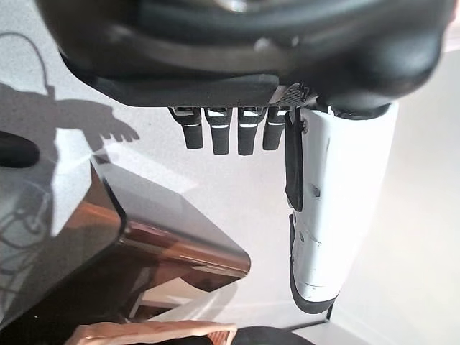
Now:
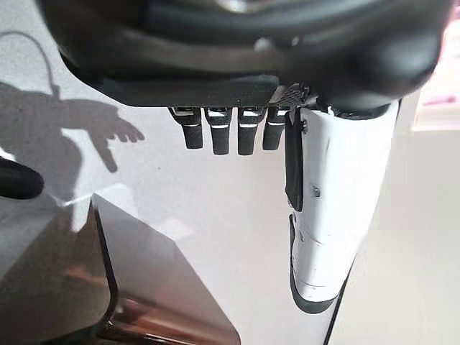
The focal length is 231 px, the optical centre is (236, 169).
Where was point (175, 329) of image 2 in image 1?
[187, 248]
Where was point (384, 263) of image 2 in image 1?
[388, 194]
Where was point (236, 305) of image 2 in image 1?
[249, 247]
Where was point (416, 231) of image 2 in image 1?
[418, 159]
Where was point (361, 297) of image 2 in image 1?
[368, 229]
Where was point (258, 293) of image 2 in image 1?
[269, 235]
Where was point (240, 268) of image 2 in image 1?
[248, 214]
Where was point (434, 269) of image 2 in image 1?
[436, 191]
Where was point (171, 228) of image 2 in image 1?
[175, 182]
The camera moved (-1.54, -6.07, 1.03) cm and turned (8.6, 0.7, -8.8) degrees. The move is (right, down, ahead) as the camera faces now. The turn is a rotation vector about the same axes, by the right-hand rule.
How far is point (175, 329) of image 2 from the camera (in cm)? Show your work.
Same point in image 1: (187, 248)
Lens distortion: small
With the camera's turn undone = (187, 248) rotated by (-8.6, -0.7, 8.8) degrees = (166, 280)
Parallax in y = 280 − 329 = -49 px
Pixels from centre = 280 − 169 = 111 px
Depth = (focal length × move down − pixels from centre × move ahead) ÷ parallax = (231 × (-6.07) − 111 × 1.03) ÷ (-49) = (-1402.17 − 114.33) ÷ (-49) = -1516.5 ÷ (-49) = 30.9 cm
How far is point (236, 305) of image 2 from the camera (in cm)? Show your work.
Same point in image 1: (249, 247)
Lens distortion: small
With the camera's turn undone = (249, 247) rotated by (-8.6, -0.7, 8.8) degrees = (231, 289)
Parallax in y = 289 − 305 = -16 px
Pixels from centre = 289 − 169 = 120 px
Depth = (focal length × move down − pixels from centre × move ahead) ÷ parallax = (231 × (-6.07) − 120 × 1.03) ÷ (-16) = (-1402.17 − 123.6) ÷ (-16) = -1525.77 ÷ (-16) = 95.4 cm
